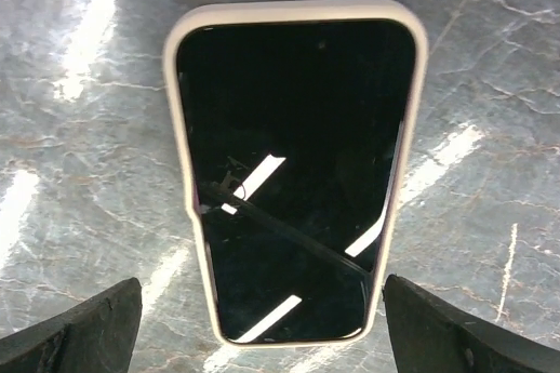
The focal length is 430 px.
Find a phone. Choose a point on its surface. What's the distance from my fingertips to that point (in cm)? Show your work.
Where the fingertips would meet: pixel (261, 289), depth ≈ 14.9 cm
Phone: pixel (293, 96), depth ≈ 12.7 cm
Ahead = object depth - fingertip depth = 12.7 - 14.9 = -2.2 cm
Right of the fingertips ≈ 1.0 cm
Down from the fingertips ≈ -6.0 cm
Distance = √(ahead² + right² + down²) = √((-2.2)² + 1.0² + (-6.0)²) = 6.5 cm
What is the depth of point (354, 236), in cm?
16.4
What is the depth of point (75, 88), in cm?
13.3
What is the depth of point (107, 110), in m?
0.139
